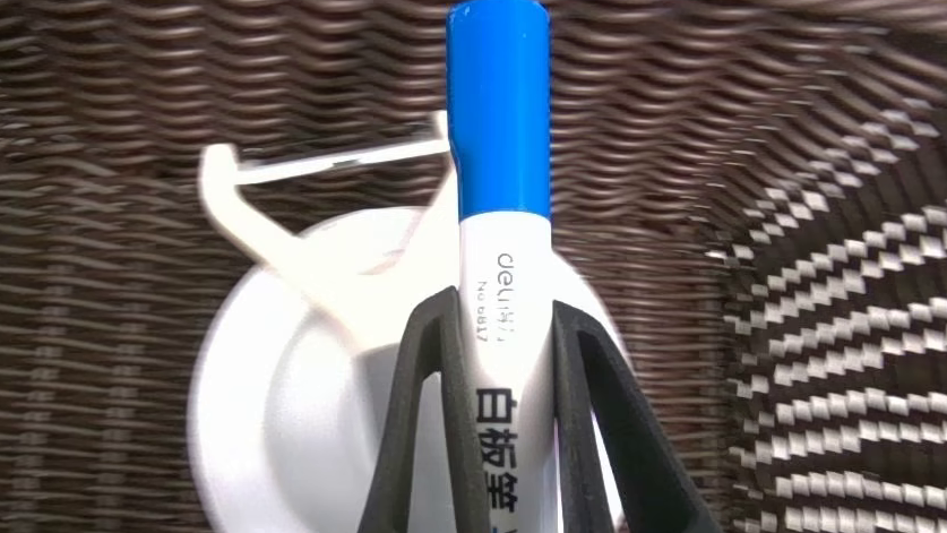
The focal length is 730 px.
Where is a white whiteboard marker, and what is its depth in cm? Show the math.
Position in the image: (499, 112)
Opposite edges: (467, 331), (550, 329)
Apparent size = sqrt((550 - 467)^2 + (331 - 329)^2) = 83 px
Actual size ≈ 1.7 cm
Distance = focal length * actual size / apparent size = 730 * 1.7 / 83 = 15.0 cm
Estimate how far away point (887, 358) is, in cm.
18.6
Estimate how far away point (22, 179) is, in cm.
20.7
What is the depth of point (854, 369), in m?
0.194
